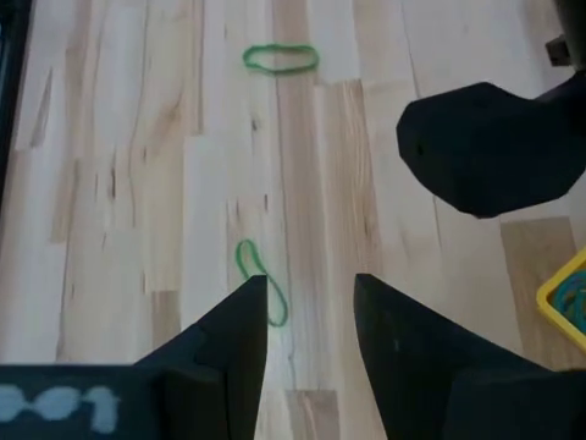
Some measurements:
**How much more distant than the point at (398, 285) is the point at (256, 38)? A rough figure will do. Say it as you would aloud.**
Nine centimetres

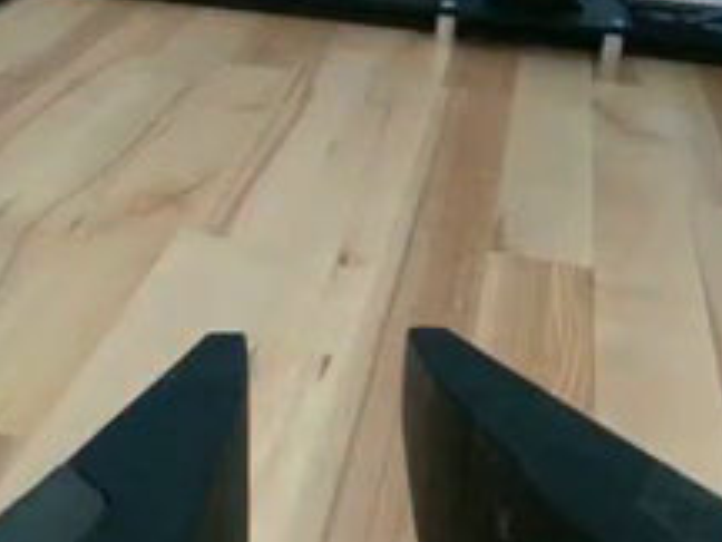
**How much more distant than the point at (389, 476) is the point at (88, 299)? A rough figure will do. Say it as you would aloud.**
Seven centimetres

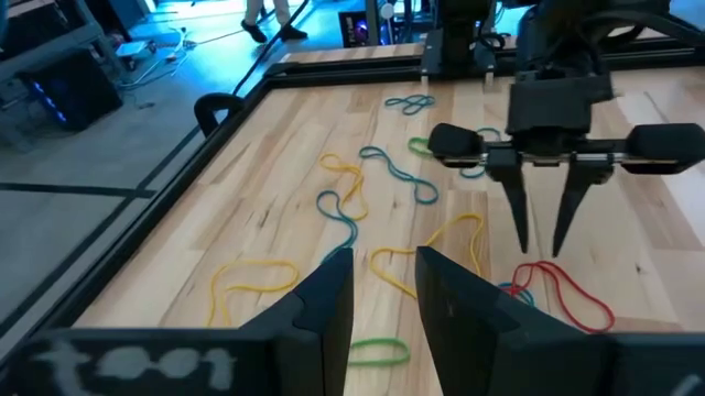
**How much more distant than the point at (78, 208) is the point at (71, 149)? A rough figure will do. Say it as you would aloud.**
Sixty-two centimetres

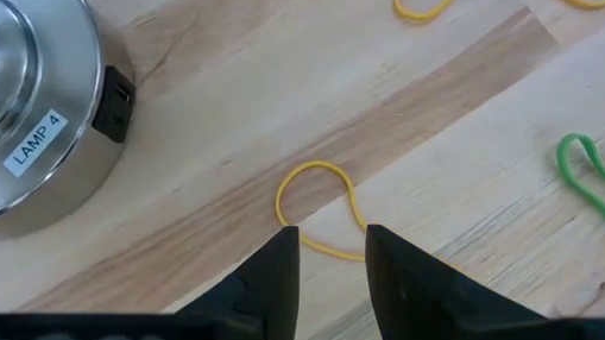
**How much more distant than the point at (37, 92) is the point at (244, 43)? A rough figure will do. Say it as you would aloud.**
Four centimetres

